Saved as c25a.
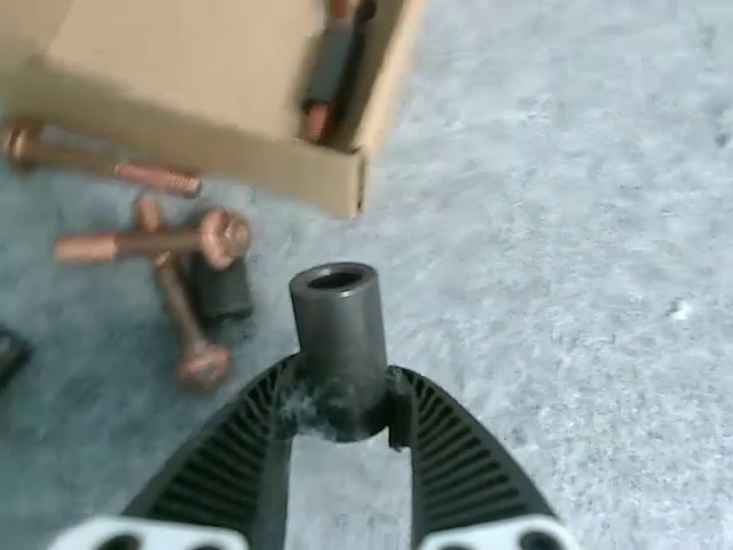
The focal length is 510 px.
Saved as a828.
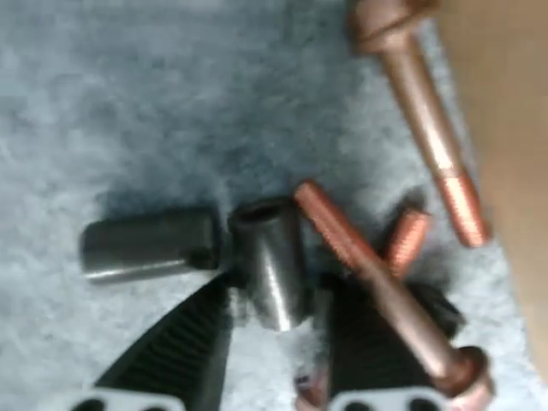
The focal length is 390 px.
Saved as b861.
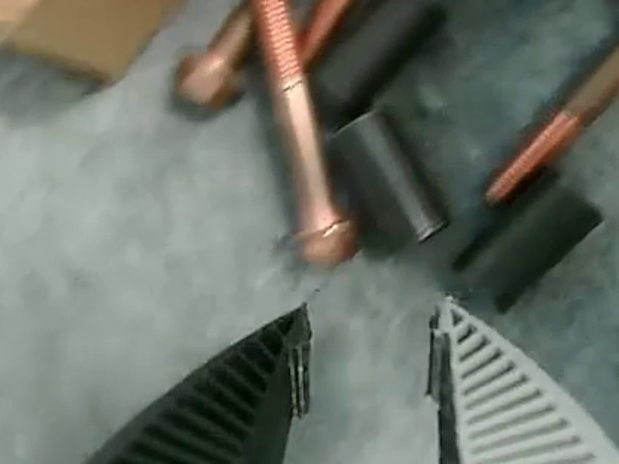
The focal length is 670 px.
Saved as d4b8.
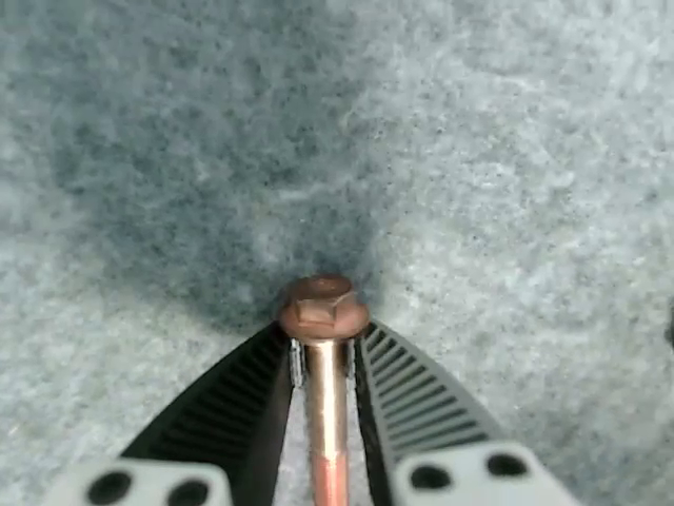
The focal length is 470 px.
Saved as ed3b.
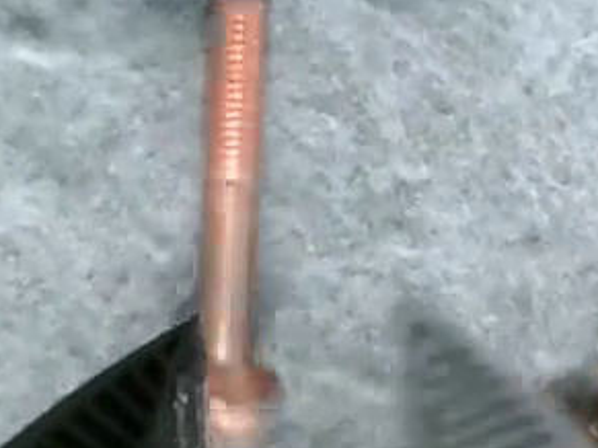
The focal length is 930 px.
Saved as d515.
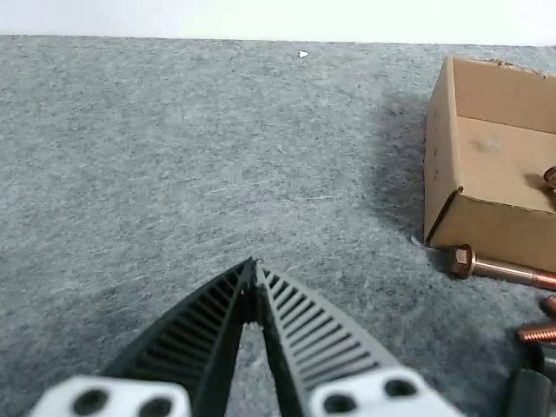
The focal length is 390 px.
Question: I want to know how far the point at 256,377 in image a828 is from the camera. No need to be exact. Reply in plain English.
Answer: The point at 256,377 in image a828 appears at a camera distance of 129 mm.

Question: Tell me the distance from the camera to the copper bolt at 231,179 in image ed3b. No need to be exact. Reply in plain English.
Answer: The copper bolt at 231,179 in image ed3b has a depth from the camera of 154 mm.

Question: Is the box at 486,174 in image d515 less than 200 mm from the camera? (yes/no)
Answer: no

